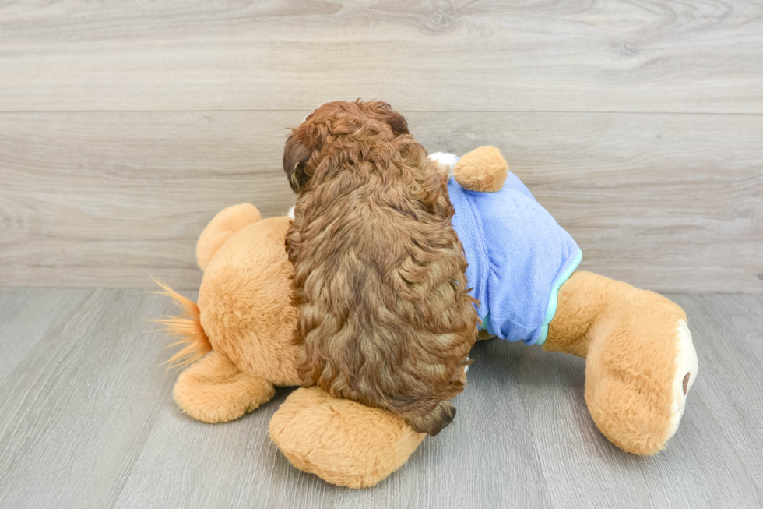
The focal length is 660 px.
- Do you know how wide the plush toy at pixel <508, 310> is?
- About 277 millimetres
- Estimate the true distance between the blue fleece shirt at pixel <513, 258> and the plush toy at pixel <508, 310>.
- About 48 millimetres
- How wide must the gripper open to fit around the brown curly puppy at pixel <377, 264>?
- About 134 millimetres
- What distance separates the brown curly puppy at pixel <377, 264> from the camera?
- About 501 millimetres
